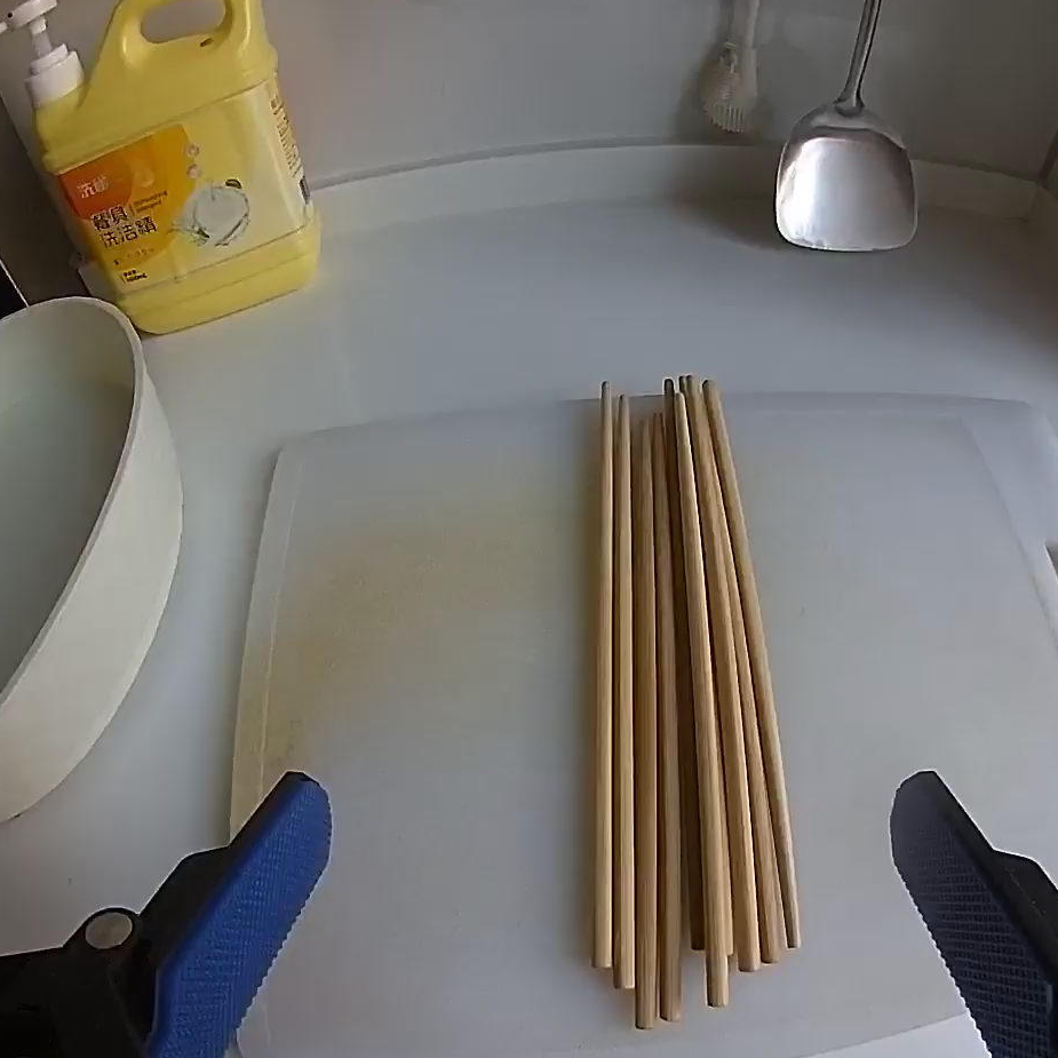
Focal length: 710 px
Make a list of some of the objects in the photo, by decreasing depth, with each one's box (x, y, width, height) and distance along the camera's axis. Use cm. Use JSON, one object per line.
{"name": "wooden chopstick", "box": [685, 377, 76, 595], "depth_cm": 25.6}
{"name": "wooden chopstick", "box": [634, 419, 26, 610], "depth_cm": 24.1}
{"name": "wooden chopstick", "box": [650, 412, 34, 609], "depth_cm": 21.6}
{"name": "wooden chopstick", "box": [667, 388, 66, 619], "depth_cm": 20.4}

